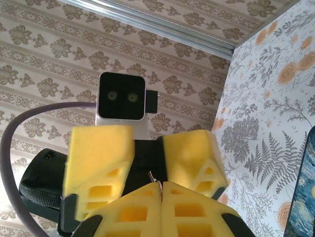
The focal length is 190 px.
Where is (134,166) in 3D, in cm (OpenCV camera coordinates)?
(-2.0, 3.9, 15.5)

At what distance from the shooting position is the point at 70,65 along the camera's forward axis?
0.660 meters

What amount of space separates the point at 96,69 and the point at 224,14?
1.456ft

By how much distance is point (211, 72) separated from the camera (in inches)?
27.96

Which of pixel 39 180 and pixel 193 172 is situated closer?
pixel 193 172

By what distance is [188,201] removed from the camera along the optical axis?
72 millimetres

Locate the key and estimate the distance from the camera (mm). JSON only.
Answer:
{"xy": [151, 177], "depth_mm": 154}

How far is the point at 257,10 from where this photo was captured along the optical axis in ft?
1.601

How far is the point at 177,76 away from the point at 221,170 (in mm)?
625

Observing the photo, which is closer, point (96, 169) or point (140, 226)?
point (140, 226)

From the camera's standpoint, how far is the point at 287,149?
0.295 meters

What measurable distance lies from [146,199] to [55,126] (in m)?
0.672

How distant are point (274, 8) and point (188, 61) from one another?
0.988 feet

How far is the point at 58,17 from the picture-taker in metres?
0.657

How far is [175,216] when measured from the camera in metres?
0.063

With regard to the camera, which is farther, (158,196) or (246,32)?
(246,32)

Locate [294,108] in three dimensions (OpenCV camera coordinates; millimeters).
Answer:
(217, -16, 305)

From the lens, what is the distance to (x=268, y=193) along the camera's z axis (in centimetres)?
30.5
